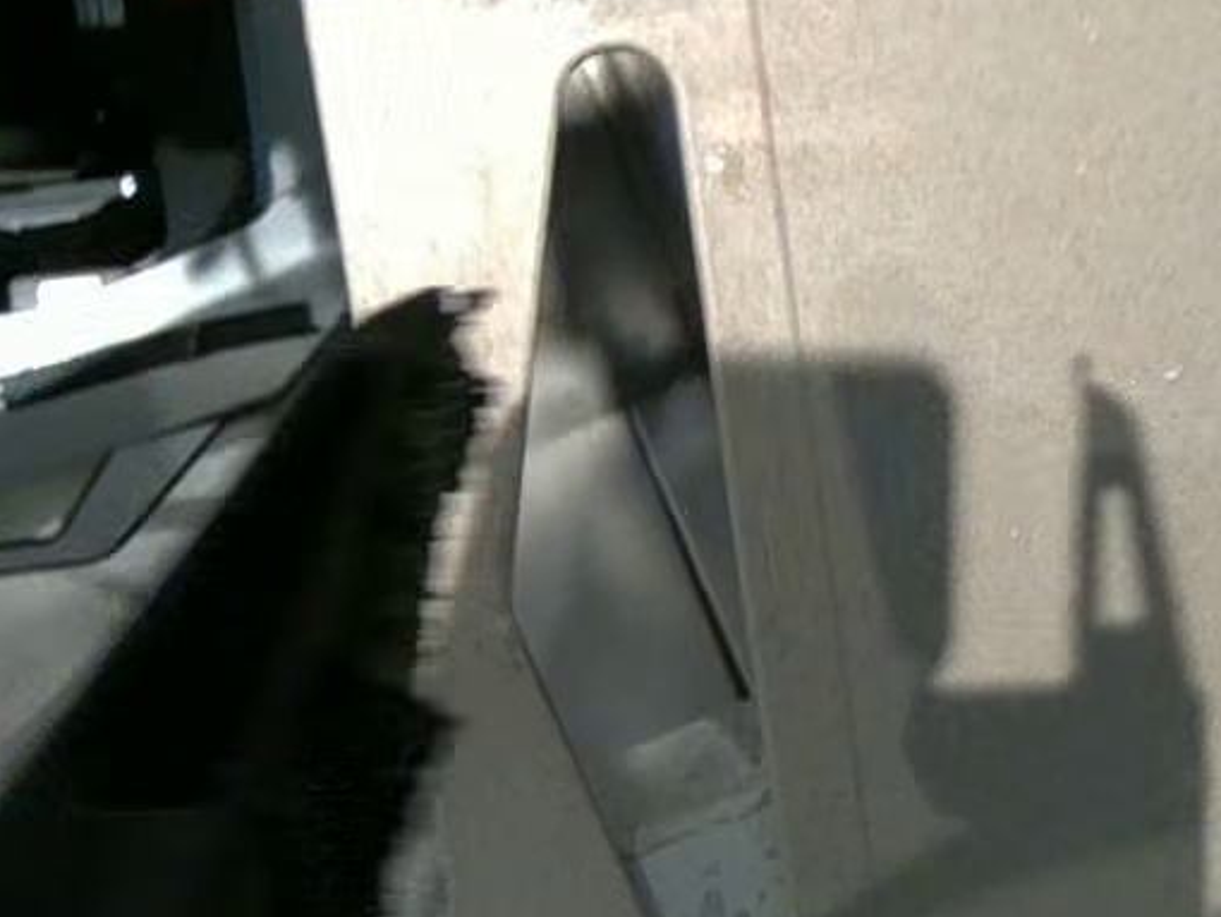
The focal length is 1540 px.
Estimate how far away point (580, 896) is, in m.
0.22
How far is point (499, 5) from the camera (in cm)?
21.0
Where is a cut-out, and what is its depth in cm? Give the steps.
Location: (640, 475)
Edge pixels: (509, 579), (730, 549)
Size in the image = √((730 - 509)² + (579 - 549)²) = 223 px
Actual size ≈ 3.2 cm
Depth = focal length × actual size / size in the image = 1540 × 3.2 / 223 = 22.1 cm
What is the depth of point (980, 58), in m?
0.22
